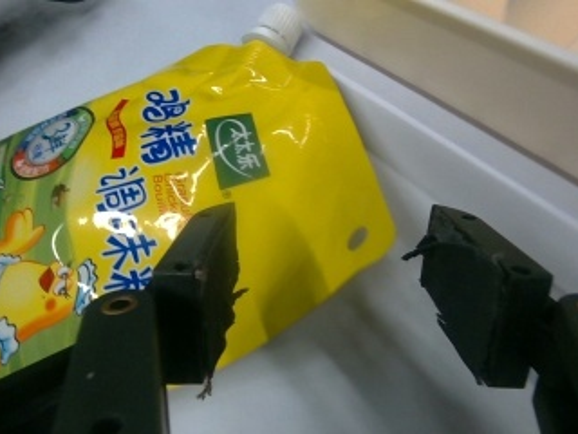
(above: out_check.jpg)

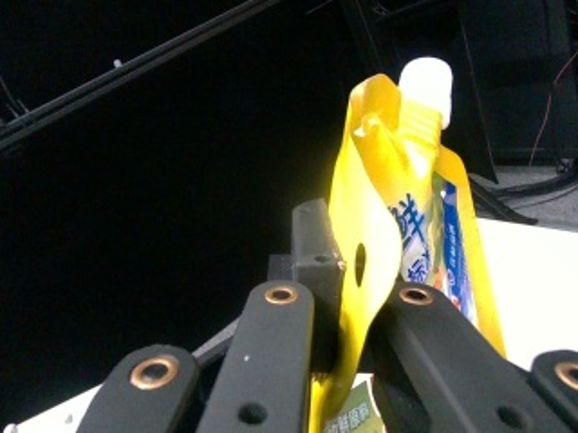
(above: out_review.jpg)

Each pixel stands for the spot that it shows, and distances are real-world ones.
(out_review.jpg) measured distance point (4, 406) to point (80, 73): 815 millimeters
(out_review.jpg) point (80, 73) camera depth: 920 millimeters
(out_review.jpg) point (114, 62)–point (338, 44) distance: 701 millimeters
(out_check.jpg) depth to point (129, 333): 62 millimeters
